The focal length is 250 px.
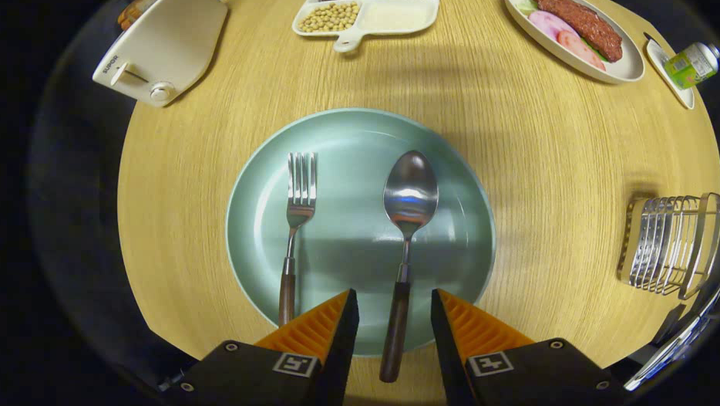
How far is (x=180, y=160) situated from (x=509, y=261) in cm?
39.1

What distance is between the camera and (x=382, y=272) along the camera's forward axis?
0.646 feet

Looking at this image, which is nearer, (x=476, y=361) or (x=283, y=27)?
(x=476, y=361)

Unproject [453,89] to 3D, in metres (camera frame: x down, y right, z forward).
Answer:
(-0.116, 0.080, 0.192)

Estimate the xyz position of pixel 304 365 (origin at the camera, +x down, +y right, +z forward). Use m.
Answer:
(0.063, -0.021, 0.068)

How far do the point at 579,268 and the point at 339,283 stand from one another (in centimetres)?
22.1

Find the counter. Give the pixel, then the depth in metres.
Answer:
(551, 159), 0.170 metres

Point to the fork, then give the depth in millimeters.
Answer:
(301, 211), 209 millimeters

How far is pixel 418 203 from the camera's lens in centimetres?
17.8

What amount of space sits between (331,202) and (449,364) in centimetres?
16.2

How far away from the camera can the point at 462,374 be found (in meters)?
0.062

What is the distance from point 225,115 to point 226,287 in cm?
22.3

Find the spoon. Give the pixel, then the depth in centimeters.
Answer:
(406, 236), 18.6 centimeters

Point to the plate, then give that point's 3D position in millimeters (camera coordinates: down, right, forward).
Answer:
(258, 213), at (11, -91, 214)

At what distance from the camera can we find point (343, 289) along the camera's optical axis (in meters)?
0.204

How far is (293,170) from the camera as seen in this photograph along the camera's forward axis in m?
0.209

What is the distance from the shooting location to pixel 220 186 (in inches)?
9.72

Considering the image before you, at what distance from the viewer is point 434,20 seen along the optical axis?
6.99 inches

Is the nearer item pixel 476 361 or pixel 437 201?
pixel 476 361

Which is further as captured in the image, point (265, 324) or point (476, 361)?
point (265, 324)

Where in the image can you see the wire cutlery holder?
(671,240)

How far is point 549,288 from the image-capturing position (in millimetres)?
167
